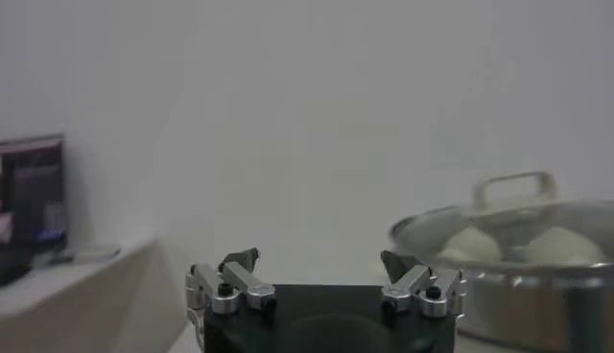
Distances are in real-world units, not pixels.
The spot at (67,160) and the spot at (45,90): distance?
6.7 inches
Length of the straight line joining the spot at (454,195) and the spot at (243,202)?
18.5 inches
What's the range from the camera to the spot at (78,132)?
28.6 inches
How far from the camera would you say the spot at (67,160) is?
28.7 inches
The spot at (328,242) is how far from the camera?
28.2 inches
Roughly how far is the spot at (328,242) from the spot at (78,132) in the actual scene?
24.9 inches
